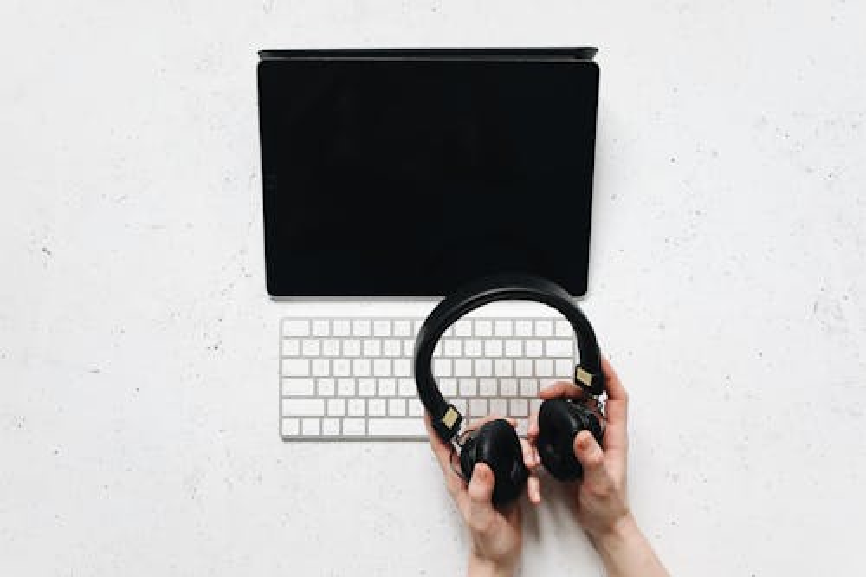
> Which one is closer to the lens, the white keyboard at (x=385, y=383) or the headphone headband at (x=482, y=298), in this image?
A. the white keyboard B. the headphone headband
B
> What depth does the camera see the headphone ear cup at (x=497, y=458) at?
A. 43.2 centimeters B. 90.5 centimeters
B
> Checking: how far is the black headphones at (x=549, y=413) from my camera right now?
A. 427.8 centimeters B. 199.3 centimeters C. 918.4 centimeters D. 92.8 centimeters
D
> Estimate, in the real 3D scene, the distance from the black headphones at (x=549, y=413) to the white keyboard at (x=385, y=383).
A. 15.7 centimeters B. 10.3 centimeters
A
> is the tablet at (x=425, y=167) closer than 140 centimeters to the camera
A. Yes B. No
A
